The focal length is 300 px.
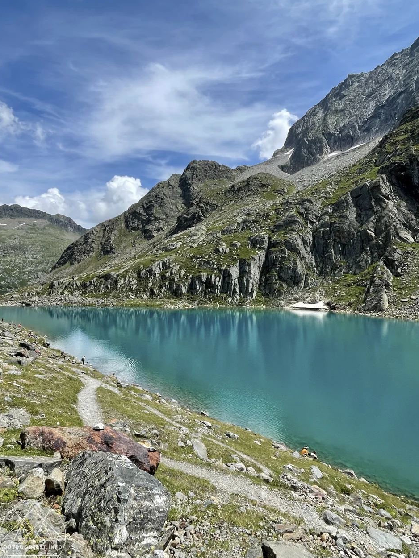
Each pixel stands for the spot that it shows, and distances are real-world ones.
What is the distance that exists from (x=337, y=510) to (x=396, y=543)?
110 inches

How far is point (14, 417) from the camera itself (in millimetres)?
17636

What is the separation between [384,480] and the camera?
79.1 ft

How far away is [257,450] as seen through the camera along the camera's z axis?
24.1 metres

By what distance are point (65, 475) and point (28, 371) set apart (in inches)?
838

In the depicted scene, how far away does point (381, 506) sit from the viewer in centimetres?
1897

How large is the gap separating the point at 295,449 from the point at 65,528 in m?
24.9

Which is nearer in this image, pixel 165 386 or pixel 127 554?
pixel 127 554

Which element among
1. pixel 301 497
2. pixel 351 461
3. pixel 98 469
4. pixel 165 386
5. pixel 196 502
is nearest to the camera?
pixel 98 469

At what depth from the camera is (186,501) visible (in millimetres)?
12990

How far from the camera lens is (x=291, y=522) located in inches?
521

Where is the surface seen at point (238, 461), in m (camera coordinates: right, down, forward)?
(1.99, 12.49, 20.45)

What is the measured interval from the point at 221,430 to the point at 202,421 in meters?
2.08

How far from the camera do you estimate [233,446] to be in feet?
77.0

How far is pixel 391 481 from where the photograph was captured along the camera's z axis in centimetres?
2399

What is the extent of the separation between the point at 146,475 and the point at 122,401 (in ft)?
61.2

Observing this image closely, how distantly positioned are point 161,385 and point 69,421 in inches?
1064

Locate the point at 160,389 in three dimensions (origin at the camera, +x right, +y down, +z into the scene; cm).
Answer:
(-709, 1627, 4383)

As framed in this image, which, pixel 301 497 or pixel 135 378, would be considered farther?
pixel 135 378

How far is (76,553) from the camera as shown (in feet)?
25.9

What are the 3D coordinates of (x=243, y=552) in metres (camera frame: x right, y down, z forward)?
(1.17, 9.51, 10.39)

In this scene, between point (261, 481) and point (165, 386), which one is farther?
point (165, 386)

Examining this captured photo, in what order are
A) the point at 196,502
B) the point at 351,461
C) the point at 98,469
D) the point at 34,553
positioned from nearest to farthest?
the point at 34,553 < the point at 98,469 < the point at 196,502 < the point at 351,461
